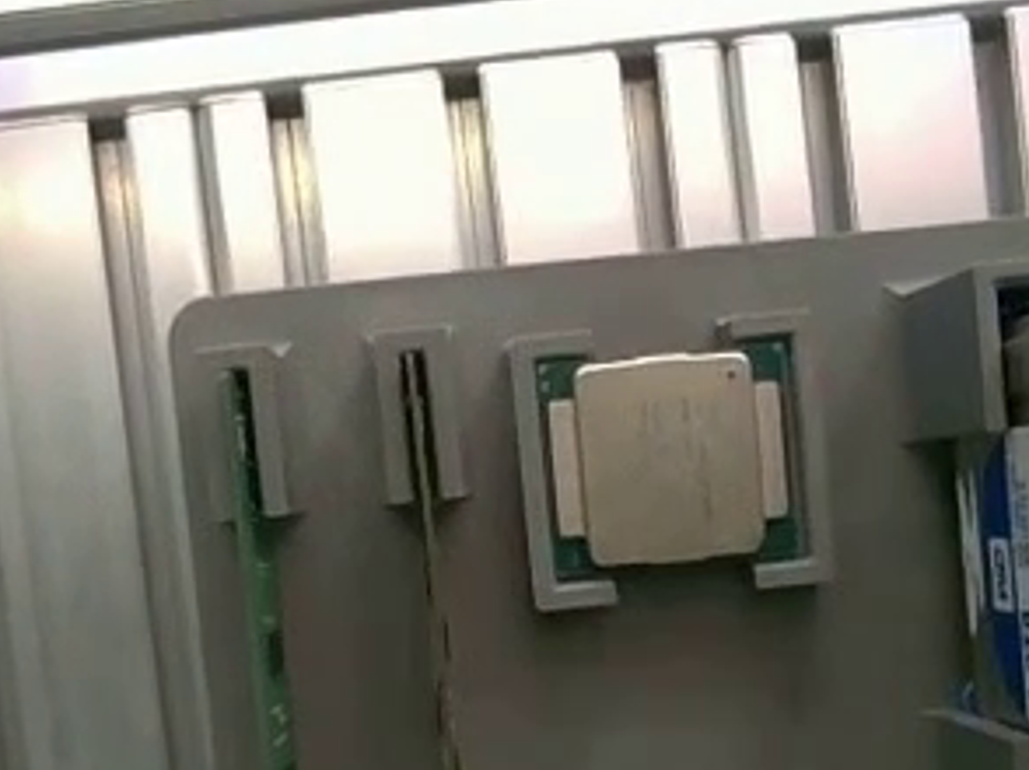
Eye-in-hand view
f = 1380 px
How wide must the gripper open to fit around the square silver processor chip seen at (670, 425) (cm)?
3.8
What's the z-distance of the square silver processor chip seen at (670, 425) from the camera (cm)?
29.0
